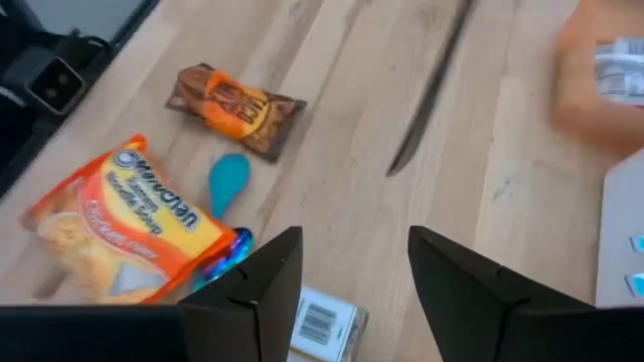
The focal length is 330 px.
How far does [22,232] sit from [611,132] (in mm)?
567

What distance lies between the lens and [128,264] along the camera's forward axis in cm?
24.7

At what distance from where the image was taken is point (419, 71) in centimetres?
37.6

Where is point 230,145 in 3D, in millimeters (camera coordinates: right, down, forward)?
(-94, -37, 327)

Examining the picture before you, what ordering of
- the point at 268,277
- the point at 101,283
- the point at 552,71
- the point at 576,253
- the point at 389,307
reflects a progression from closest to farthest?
the point at 268,277 → the point at 101,283 → the point at 389,307 → the point at 576,253 → the point at 552,71

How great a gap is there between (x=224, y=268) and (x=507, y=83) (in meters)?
0.368

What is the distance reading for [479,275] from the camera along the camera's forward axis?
0.070 m

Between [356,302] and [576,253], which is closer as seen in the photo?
[356,302]

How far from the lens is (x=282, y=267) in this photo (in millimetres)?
75

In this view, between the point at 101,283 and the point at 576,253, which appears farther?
the point at 576,253

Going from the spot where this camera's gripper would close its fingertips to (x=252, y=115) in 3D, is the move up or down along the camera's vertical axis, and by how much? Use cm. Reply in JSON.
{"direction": "up", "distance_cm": 8.5}

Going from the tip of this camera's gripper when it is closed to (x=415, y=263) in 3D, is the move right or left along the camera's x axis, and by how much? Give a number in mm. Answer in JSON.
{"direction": "right", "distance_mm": 18}

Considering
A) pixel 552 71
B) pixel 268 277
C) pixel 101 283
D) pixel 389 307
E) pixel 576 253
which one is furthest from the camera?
pixel 552 71

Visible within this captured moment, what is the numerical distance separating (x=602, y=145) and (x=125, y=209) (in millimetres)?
473

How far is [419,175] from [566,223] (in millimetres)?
150

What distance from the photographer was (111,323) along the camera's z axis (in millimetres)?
35

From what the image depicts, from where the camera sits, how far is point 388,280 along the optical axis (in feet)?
0.942

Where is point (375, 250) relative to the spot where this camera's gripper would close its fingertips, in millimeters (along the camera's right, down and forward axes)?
(36, 44, 187)

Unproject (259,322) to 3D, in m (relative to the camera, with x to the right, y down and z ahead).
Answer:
(-0.012, 0.026, 0.060)

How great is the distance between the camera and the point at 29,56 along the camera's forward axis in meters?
0.290

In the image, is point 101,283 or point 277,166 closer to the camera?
point 101,283

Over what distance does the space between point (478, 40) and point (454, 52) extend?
0.133 feet

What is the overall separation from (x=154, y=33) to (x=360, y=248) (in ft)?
1.106

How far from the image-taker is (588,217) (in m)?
0.321

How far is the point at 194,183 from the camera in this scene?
31.0cm

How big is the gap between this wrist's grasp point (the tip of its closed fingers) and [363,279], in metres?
0.191

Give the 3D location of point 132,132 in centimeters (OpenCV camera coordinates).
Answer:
(-19.4, -5.1, 32.6)
